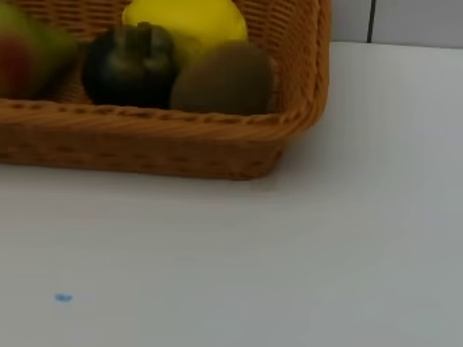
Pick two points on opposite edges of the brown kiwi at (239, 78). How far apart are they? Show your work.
Physical size ≈ 6.8 cm
Endpoints: (179, 75), (272, 80)
Size in pixels = √((272 - 179)² + (80 - 75)²) = 93 px
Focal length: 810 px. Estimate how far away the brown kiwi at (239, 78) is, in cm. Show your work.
Depth = focal length · physical size / size in pixels = 810 · 6.8 / 93 = 59.2 cm
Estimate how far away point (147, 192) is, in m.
0.580
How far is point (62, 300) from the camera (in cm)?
50.7
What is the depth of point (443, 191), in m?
0.596
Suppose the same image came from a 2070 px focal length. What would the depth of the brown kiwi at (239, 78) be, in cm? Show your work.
Depth = focal length · physical size / size in pixels = 2070 · 6.8 / 93 = 151.4 cm
